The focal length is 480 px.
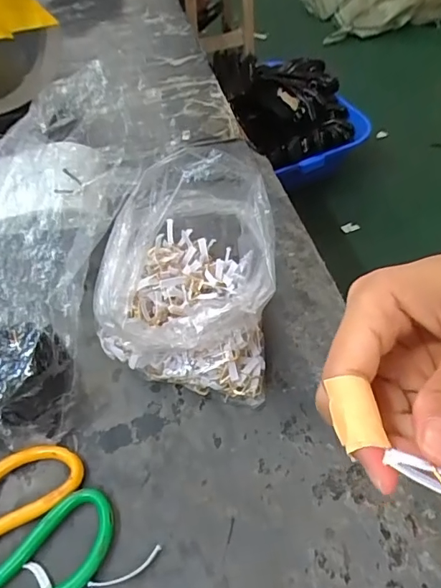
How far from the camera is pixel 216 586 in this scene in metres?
0.282

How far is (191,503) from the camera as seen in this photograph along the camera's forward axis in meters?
0.314

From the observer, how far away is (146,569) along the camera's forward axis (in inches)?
11.38

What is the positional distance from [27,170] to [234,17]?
160.2cm

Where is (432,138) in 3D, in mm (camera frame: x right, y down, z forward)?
(713, -521, 1677)

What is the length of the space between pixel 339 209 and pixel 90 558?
4.307 ft

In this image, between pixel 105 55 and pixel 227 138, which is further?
pixel 105 55

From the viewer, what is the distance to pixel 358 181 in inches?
59.86

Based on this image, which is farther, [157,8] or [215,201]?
[157,8]

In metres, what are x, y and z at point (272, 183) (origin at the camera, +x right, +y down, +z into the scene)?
(0.053, -0.112, 0.505)

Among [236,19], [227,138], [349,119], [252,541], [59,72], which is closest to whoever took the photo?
[252,541]

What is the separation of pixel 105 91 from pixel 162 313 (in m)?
0.185

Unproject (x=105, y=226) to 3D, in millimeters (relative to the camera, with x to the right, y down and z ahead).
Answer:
(-92, -53, 383)

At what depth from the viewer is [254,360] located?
0.359 m

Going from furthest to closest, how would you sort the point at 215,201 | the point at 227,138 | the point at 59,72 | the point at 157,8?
1. the point at 157,8
2. the point at 59,72
3. the point at 227,138
4. the point at 215,201

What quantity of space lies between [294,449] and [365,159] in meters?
1.384

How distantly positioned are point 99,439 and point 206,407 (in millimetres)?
83

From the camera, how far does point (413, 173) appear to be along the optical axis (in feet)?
5.145

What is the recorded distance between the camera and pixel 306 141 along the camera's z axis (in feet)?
4.545

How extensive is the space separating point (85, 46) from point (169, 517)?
0.658 meters

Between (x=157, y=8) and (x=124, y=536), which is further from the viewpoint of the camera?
(x=157, y=8)

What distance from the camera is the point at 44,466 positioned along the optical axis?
33.7cm

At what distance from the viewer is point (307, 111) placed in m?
1.434
